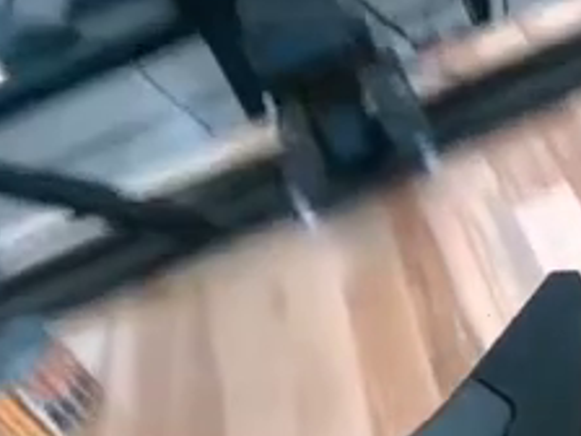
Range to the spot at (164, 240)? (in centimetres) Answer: Its depth is about 73.9 centimetres.
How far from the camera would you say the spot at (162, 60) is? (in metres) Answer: Depth: 1.115 metres.
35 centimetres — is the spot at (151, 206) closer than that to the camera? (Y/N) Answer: N
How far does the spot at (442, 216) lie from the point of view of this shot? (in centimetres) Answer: Approximately 62.0 centimetres.
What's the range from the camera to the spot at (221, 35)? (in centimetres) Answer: Looks like 110.0 centimetres.
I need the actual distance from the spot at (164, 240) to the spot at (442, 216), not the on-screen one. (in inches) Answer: Around 9.5 inches.
